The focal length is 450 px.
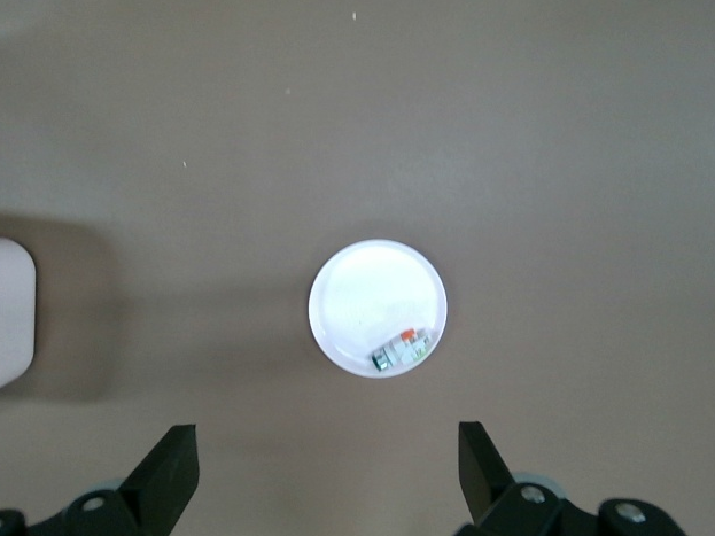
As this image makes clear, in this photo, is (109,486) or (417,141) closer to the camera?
(417,141)

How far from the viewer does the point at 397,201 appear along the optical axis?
59.5 cm

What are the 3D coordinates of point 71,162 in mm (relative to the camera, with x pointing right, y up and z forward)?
(-381, 141, 588)

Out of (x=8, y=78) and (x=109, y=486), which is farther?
(x=109, y=486)

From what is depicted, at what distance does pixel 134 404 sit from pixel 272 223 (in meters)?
0.323

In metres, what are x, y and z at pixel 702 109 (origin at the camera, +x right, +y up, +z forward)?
(0.457, 0.209, 0.583)

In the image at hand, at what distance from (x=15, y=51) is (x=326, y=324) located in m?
0.539

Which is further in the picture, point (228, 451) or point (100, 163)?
point (228, 451)

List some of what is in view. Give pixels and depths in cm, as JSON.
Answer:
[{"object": "table", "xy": [328, 476], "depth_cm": 63.1}, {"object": "box", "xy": [5, 315], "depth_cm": 53.4}]

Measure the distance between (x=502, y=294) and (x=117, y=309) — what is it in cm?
52.9

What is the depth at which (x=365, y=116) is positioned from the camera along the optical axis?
1.914 feet

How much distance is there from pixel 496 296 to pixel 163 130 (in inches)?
19.63

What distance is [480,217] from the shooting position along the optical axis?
0.597m

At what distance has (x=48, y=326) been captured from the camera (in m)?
0.610

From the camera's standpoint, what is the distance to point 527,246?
1.970 feet

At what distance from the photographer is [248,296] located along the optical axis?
0.606 metres

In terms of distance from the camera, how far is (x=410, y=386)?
619 mm

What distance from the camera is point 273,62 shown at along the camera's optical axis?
0.576 metres
